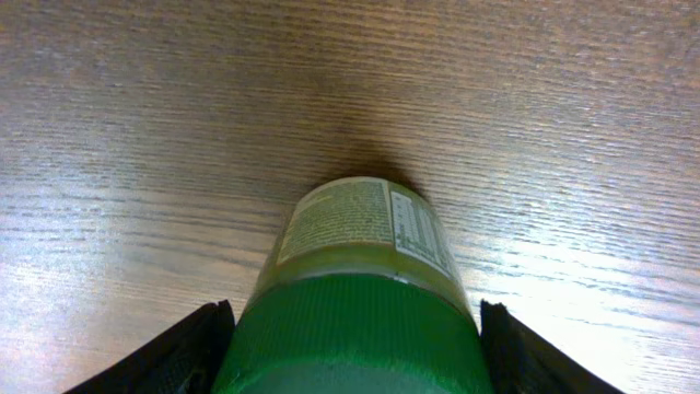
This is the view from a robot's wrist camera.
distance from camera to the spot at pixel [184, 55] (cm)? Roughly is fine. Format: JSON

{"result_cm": 12}

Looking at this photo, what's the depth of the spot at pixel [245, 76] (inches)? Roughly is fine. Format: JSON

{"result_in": 5}

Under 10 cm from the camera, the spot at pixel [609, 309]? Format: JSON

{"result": false}

